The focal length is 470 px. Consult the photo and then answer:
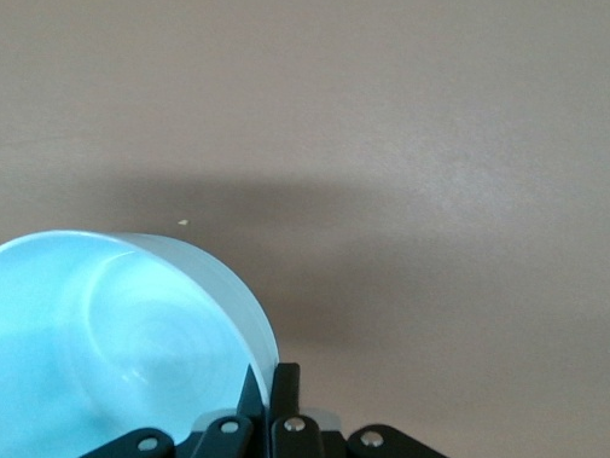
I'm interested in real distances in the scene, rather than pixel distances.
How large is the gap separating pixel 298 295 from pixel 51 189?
0.179 meters

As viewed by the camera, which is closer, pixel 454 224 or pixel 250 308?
pixel 250 308

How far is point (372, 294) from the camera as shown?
0.295 m

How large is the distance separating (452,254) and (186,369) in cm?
17.5

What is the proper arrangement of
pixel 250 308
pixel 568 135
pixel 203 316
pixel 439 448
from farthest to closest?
pixel 439 448, pixel 568 135, pixel 203 316, pixel 250 308

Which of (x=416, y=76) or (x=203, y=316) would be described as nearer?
(x=203, y=316)

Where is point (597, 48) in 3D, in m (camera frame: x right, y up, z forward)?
(0.173, 0.107, 0.272)

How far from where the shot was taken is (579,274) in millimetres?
282

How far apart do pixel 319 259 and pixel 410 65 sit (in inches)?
5.17

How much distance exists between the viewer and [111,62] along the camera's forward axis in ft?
0.981

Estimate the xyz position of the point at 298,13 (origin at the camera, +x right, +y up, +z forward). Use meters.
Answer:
(-0.004, 0.133, 0.286)

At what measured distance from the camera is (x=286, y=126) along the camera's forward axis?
0.292 metres

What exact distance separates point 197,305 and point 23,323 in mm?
61

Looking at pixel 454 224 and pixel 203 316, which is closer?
pixel 203 316

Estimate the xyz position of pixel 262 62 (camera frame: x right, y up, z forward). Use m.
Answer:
(-0.026, 0.104, 0.290)

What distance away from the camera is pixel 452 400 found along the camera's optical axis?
0.295 meters

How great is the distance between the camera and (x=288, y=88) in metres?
0.290

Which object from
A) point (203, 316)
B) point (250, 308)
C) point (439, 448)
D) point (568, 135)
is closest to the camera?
point (250, 308)

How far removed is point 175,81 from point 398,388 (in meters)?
0.241

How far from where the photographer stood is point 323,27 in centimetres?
28.5

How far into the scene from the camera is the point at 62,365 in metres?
0.182

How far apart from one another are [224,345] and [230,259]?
0.398 ft

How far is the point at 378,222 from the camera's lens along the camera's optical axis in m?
0.291
